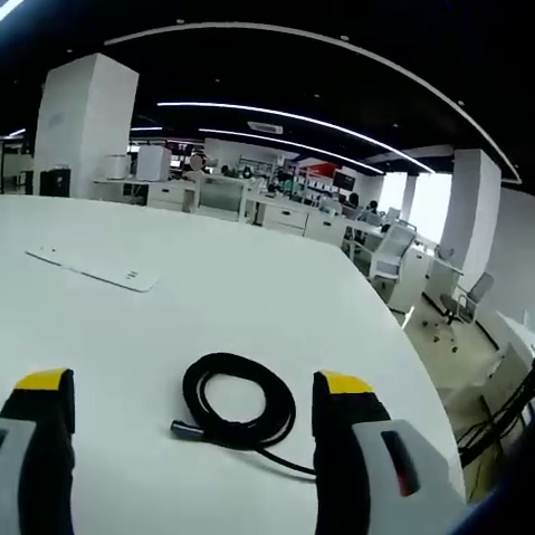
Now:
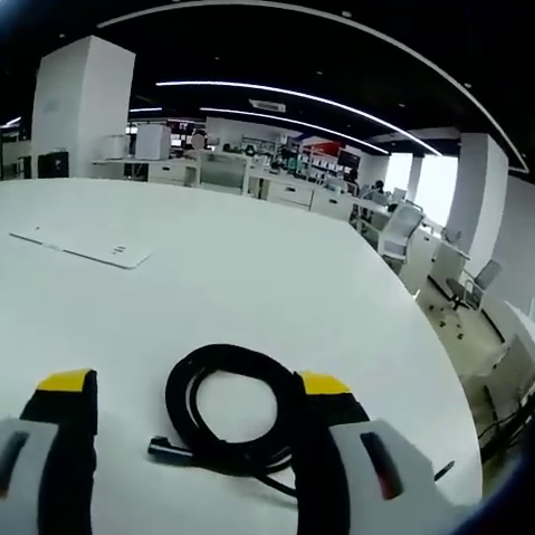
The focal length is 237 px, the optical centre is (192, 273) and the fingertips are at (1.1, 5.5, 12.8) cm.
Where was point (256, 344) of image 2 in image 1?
[250, 355]
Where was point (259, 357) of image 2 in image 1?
[254, 365]
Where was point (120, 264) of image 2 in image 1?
[132, 287]
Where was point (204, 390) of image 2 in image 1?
[210, 387]
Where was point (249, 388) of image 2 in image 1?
[245, 387]
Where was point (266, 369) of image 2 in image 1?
[259, 373]
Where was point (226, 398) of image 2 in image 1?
[227, 393]
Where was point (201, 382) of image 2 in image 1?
[207, 381]
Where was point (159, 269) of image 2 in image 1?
[168, 293]
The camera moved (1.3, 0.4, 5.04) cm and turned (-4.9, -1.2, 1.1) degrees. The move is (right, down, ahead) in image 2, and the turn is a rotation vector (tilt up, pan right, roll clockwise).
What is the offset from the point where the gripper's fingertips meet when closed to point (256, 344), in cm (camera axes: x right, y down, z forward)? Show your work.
Same point in image 1: (250, 355)
Lens distortion: too large to triangulate
Depth by eye ≈ 18.8 cm
Right of the camera ≈ 5.4 cm
Down from the camera ≈ 6.0 cm
Offset = (right, down, depth) - fingertips = (5.4, 6.0, 18.8) - (1.1, 5.5, 12.8) = (4.3, 0.5, 6.0) cm
Between the fingers? no
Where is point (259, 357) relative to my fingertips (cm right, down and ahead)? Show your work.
Same point in image 1: (254, 365)
Lens distortion: too large to triangulate
Depth by eye ≈ 15.8 cm
Right of the camera ≈ 4.8 cm
Down from the camera ≈ 6.1 cm
Offset = (right, down, depth) - fingertips = (4.8, 6.1, 15.8) - (1.1, 5.5, 12.8) = (3.7, 0.6, 3.0) cm
Between the fingers? no
